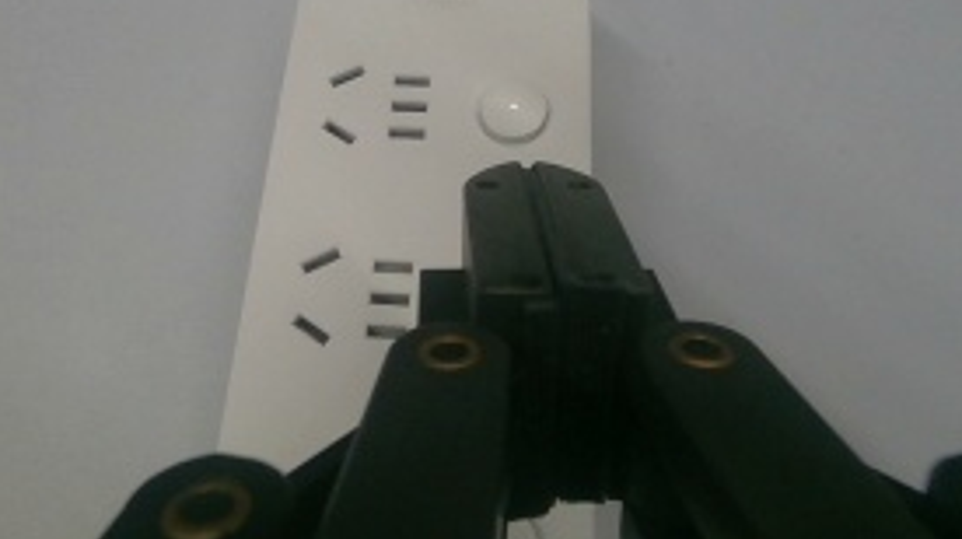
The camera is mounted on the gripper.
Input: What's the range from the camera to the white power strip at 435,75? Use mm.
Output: 161 millimetres.
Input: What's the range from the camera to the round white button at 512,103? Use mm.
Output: 156 millimetres.
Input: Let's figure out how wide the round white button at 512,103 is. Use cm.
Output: 1.4 centimetres.
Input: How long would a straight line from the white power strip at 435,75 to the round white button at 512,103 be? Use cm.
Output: 1.8 centimetres.
